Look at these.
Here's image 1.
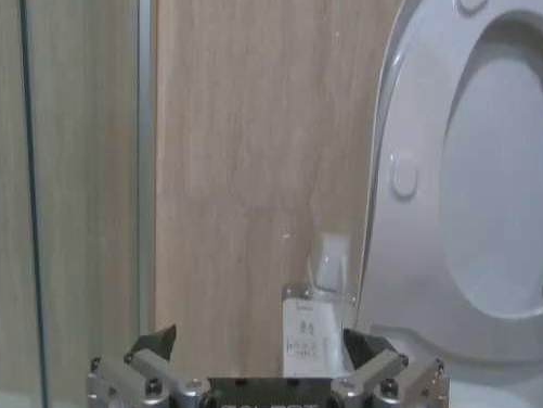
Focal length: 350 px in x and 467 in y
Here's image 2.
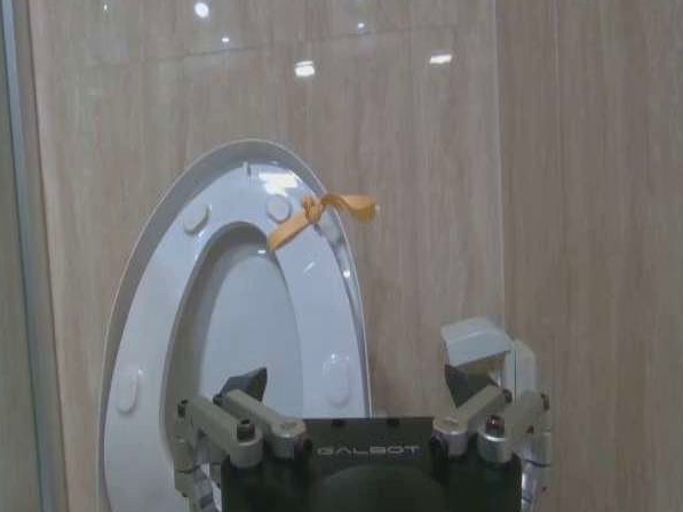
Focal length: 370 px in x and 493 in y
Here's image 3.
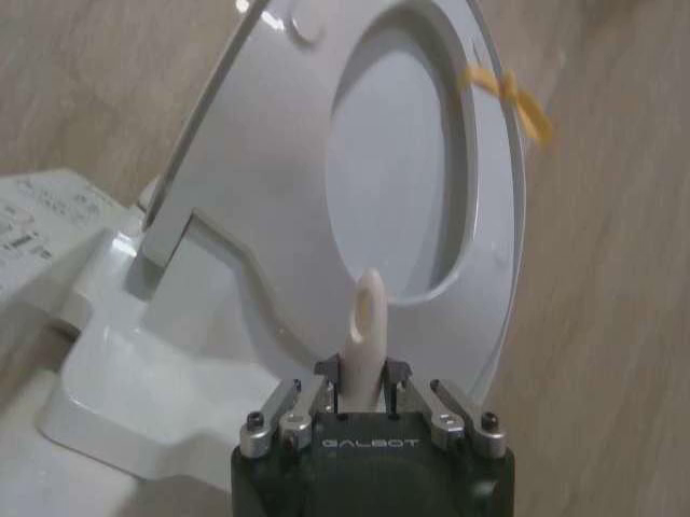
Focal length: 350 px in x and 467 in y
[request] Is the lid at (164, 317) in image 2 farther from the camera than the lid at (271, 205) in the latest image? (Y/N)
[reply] Y.
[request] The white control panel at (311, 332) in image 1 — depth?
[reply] ~47.5 cm.
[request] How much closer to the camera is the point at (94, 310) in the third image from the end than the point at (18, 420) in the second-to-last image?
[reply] 19.4 cm.
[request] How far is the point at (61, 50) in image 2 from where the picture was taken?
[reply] ~85.2 cm.
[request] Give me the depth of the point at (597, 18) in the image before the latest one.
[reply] ~43.4 cm.
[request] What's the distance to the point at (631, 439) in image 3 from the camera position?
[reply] ~51.8 cm.
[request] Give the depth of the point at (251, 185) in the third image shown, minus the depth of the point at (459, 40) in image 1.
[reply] -19.6 cm.
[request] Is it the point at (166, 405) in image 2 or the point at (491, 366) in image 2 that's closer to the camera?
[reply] The point at (166, 405) in image 2.
